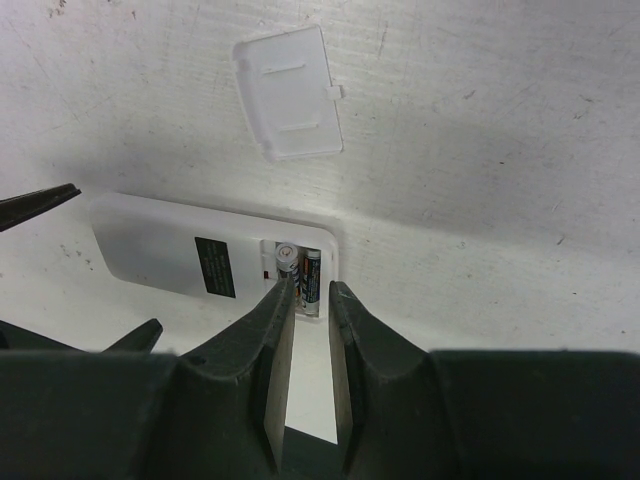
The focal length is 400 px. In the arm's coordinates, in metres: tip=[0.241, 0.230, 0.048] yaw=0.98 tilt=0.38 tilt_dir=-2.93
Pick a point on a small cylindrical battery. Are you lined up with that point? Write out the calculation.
Small cylindrical battery: at (312, 255)
Where the gripper would land: (338, 225)
Offset right in the picture ≈ -0.009 m
Offset up in the picture ≈ -0.011 m
Picture right, in the arm's axes = (cos(yaw), sin(yaw)) = (cos(0.98), sin(0.98)) = (0.557, 0.830)
Picture up, in the arm's axes = (-sin(yaw), cos(yaw)) = (-0.830, 0.557)
Move = offset right × picture right + offset up × picture up = -0.009 × (0.557, 0.830) + (-0.011) × (-0.830, 0.557) = (0.004, -0.014) m
Goal = tip + move = (0.241, 0.230) + (0.004, -0.014) = (0.245, 0.216) m
Distance to move = √(0.004² + (-0.014)²) = 0.015 m
Lined up (within 0.02 m)? 0.015 < 0.02, so yes
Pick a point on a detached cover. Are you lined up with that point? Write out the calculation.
Detached cover: at (287, 94)
Where the gripper would land: (338, 225)
Offset right in the picture ≈ -0.022 m
Offset up in the picture ≈ 0.058 m
Picture right, in the arm's axes = (cos(yaw), sin(yaw)) = (cos(0.98), sin(0.98)) = (0.557, 0.830)
Picture up, in the arm's axes = (-sin(yaw), cos(yaw)) = (-0.830, 0.557)
Move = offset right × picture right + offset up × picture up = -0.022 × (0.557, 0.830) + 0.058 × (-0.830, 0.557) = (-0.060, 0.014) m
Goal = tip + move = (0.241, 0.230) + (-0.060, 0.014) = (0.181, 0.244) m
Distance to move = √((-0.060)² + 0.014²) = 0.062 m
Lined up (within 0.02 m)? 0.062 ≥ 0.02, so no
